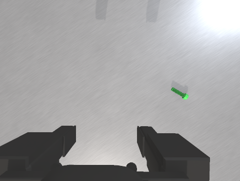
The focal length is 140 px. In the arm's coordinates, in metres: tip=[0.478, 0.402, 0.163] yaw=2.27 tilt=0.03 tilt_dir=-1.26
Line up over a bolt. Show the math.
Bolt: at (180, 93)
Where the gripper would land: (111, 116)
Error right in the picture ≈ 0.108 m
Error up in the picture ≈ 0.038 m
Picture right, in the arm's axes = (cos(yaw), sin(yaw)) = (cos(2.27), sin(2.27)) = (-0.644, 0.765)
Picture up, in the arm's axes = (-sin(yaw), cos(yaw)) = (-0.765, -0.644)
Move = error right × picture right + error up × picture up = 0.108 × (-0.644, 0.765) + 0.038 × (-0.765, -0.644) = (-0.099, 0.058) m
Target = tip + move = (0.478, 0.402) + (-0.099, 0.058) = (0.379, 0.460) m
Length of the move = √((-0.099)² + 0.058²) = 0.115 m
Lined up to begin with (within 0.02 m)? 0.115 ≥ 0.02, so no
